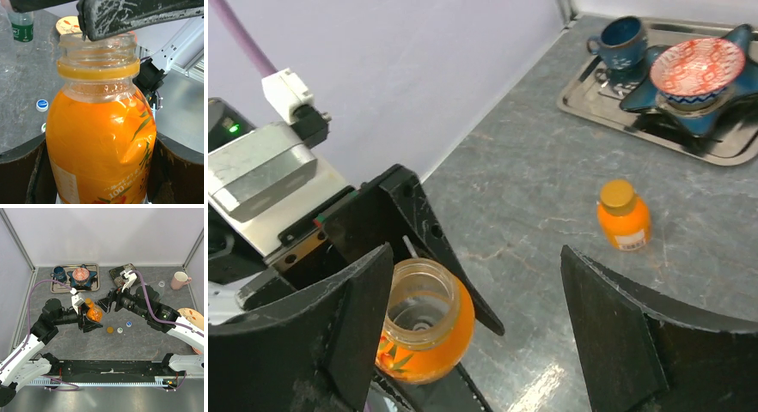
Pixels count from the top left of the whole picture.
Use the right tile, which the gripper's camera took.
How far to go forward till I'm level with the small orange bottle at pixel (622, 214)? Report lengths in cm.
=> about 17.5 centimetres
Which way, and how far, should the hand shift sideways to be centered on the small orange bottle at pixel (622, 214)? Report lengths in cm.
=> 17.5 centimetres to the right
